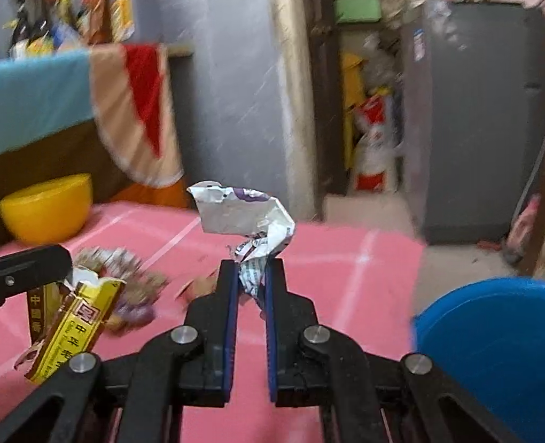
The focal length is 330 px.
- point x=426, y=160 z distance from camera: 103.0 centimeters
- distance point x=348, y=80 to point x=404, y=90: 29.9 centimeters
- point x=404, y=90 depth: 127.3 centimeters
